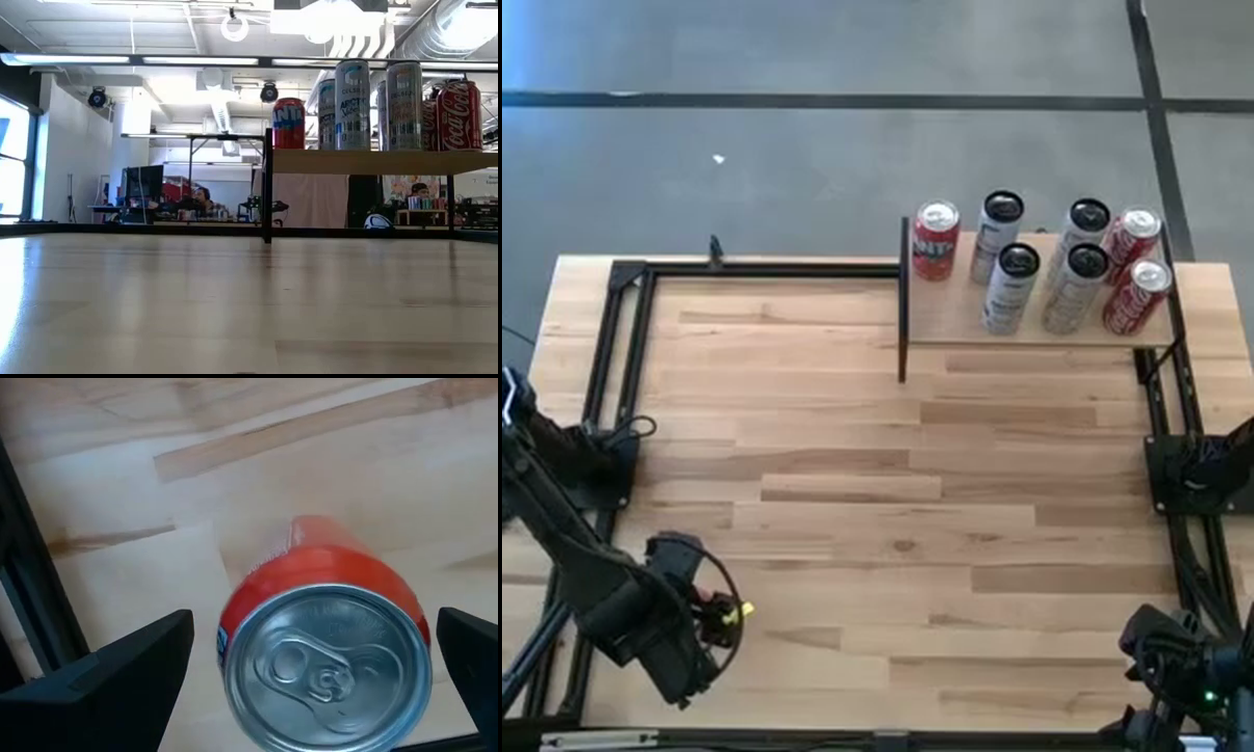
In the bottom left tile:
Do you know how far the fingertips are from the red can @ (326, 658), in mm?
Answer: About 20 mm from the red can @ (326, 658).
